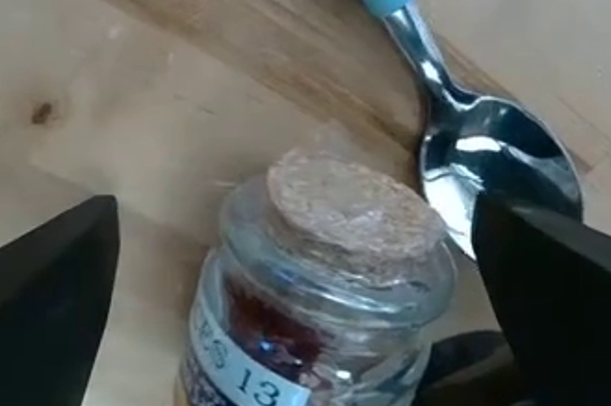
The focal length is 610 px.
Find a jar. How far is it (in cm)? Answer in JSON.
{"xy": [327, 269], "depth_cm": 8.8}
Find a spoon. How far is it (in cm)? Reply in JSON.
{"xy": [489, 149], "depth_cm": 12.5}
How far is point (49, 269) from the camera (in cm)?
7.7
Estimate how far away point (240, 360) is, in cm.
9.1
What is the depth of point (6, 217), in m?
0.11
